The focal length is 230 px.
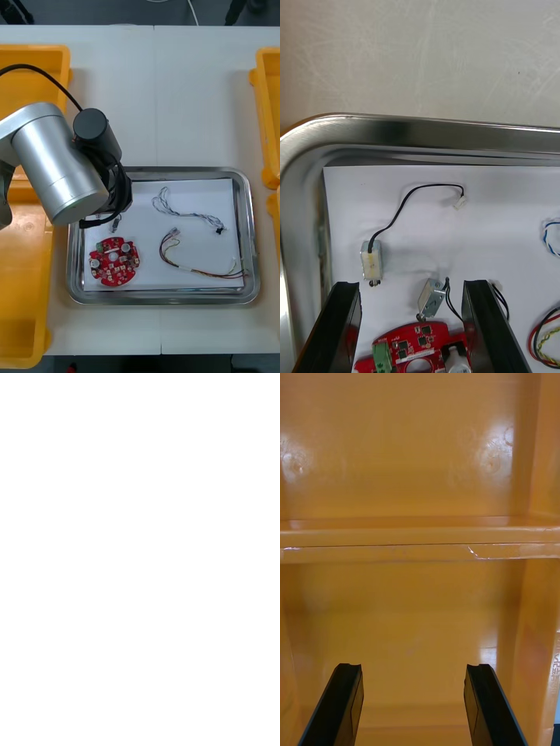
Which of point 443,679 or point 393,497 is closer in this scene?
point 393,497

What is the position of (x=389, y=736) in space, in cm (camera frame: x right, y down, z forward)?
(-3.7, 25.7, 32.9)

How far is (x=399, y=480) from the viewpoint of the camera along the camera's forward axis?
0.828 feet

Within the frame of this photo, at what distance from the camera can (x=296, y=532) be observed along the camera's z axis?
0.20 m

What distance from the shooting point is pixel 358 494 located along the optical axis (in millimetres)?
255

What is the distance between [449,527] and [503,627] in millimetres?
174

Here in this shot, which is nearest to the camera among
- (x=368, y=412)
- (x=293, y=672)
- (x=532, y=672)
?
(x=368, y=412)

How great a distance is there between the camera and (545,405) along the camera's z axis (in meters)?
0.23

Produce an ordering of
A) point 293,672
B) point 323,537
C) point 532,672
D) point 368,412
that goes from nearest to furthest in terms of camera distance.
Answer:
1. point 323,537
2. point 368,412
3. point 532,672
4. point 293,672

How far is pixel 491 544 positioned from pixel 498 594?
10.6cm

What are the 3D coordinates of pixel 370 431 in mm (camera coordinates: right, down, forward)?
(-47, -134, 240)

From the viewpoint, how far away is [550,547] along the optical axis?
8.25 inches

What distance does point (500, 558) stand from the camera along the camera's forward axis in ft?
0.69

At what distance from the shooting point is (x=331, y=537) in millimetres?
203

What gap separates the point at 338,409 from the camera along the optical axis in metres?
0.23

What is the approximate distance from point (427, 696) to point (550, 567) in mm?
240

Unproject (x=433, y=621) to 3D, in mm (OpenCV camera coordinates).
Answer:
(23, 80, 295)

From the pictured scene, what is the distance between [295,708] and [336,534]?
10.67 inches

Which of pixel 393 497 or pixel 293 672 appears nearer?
pixel 393 497

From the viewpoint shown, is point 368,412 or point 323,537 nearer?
point 323,537

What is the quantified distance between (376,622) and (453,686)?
14.6 centimetres

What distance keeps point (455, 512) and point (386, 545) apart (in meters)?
0.10

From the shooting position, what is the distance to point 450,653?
0.31 meters
